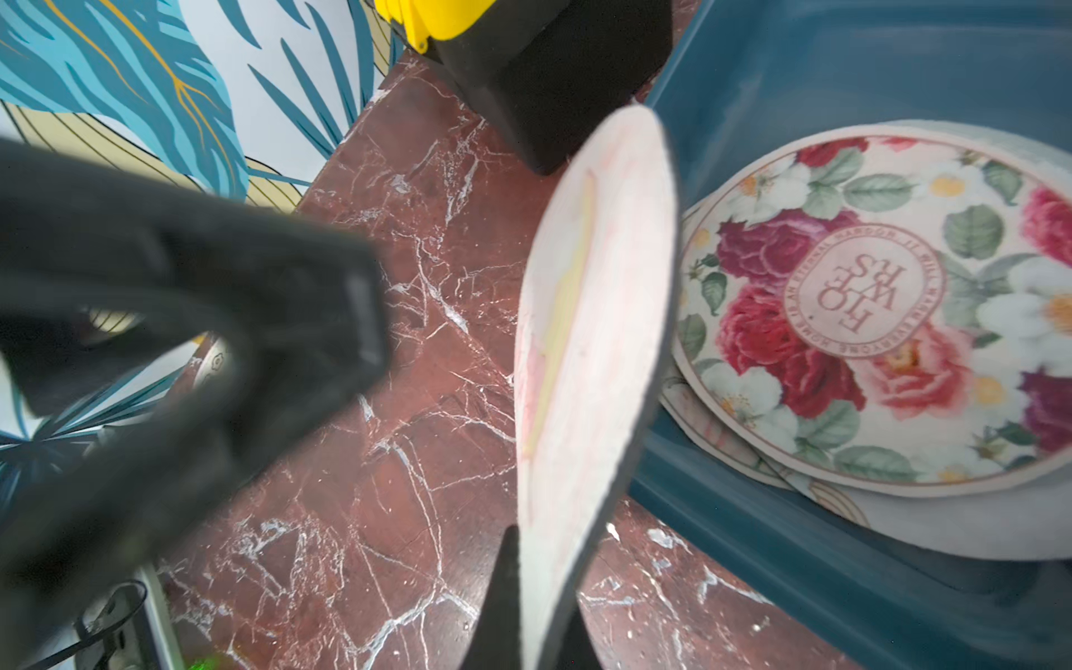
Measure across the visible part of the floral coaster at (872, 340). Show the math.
True span ≈ 17.7 cm
Edges: (872, 126), (872, 489)
Span in pixels = 489 - 126 = 363 px
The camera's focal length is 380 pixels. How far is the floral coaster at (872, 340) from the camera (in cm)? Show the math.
Depth = focal length · true span / span in pixels = 380 · 17.7 / 363 = 18.5 cm
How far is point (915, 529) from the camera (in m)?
0.16
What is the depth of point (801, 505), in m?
0.18
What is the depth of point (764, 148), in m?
0.24
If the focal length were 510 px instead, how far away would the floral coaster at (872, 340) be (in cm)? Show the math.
Depth = focal length · true span / span in pixels = 510 · 17.7 / 363 = 24.9 cm
